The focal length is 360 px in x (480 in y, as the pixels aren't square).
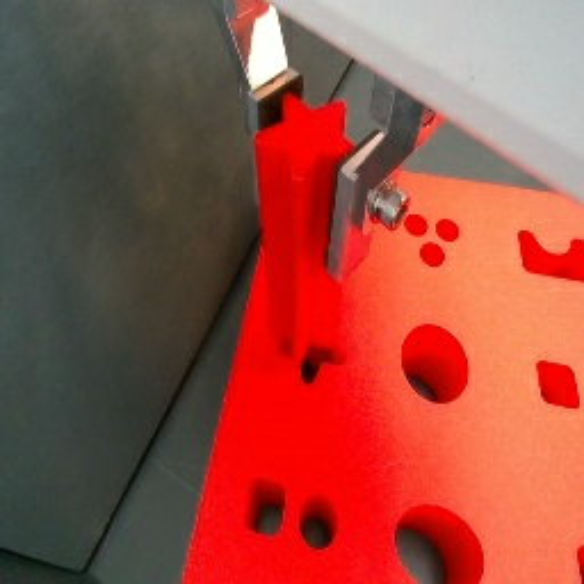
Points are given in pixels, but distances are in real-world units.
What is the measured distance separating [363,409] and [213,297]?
0.430 feet

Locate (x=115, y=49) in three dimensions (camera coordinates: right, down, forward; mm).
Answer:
(-111, -121, 232)

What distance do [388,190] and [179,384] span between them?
185 millimetres

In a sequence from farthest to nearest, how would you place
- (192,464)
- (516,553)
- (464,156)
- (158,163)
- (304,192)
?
(464,156), (158,163), (192,464), (516,553), (304,192)

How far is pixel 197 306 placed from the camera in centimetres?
25.6

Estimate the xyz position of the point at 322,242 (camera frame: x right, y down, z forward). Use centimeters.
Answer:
(1.4, -1.4, 13.3)

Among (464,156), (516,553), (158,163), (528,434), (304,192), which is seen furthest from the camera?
(464,156)

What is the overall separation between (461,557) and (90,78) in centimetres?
28.8

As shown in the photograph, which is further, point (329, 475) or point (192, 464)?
point (192, 464)

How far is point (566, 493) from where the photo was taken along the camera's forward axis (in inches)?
6.39

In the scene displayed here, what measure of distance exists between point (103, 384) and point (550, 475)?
238 mm

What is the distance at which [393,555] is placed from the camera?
0.15 meters

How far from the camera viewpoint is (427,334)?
207 millimetres

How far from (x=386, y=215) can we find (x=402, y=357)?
121 millimetres

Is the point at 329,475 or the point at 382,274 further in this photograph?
the point at 382,274

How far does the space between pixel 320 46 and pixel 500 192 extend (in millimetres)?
215

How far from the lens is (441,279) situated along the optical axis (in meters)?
0.21

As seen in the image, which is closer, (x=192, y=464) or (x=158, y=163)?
(x=192, y=464)

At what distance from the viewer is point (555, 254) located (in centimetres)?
22.0

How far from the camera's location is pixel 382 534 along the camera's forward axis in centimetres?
15.9

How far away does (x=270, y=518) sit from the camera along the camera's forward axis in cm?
20.1

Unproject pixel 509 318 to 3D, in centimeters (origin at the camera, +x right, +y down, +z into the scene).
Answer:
(12.8, 1.0, 20.2)

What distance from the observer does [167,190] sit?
9.76 inches
